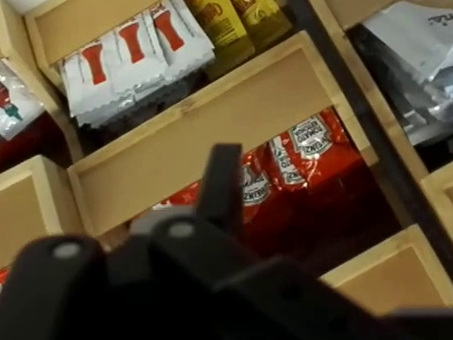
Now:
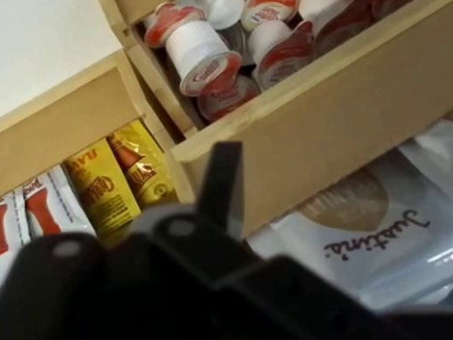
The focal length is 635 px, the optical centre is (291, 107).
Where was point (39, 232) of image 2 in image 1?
[167, 45]
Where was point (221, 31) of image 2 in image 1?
out of view
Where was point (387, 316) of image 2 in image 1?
on the gripper
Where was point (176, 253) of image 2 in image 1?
on the gripper
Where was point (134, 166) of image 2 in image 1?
out of view
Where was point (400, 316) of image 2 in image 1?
on the gripper
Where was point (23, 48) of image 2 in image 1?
out of view
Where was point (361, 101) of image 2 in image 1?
out of view
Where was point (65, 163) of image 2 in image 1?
out of view
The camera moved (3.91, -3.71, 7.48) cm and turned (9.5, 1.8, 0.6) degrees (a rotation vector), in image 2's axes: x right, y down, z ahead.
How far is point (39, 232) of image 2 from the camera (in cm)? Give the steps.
Same point in image 1: (167, 45)
Lens distortion: small
Without the rotation = (167, 45) rotated by (-9.5, -1.8, -0.6) degrees = (146, 152)
Shift in x = 146 − 39 = 107 px
Pixels from centre = 146 − 291 = -145 px
Depth = (focal length × move right − pixels from centre × move ahead) ÷ shift = (635 × 3.91 − (-145) × 7.48) ÷ 107 = (2482.85 − (-1084.6)) ÷ 107 = 3567.45 ÷ 107 = 33.3 cm
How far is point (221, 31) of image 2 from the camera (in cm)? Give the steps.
Same point in image 1: out of view, so can't triangulate
Depth ≈ 35.0 cm
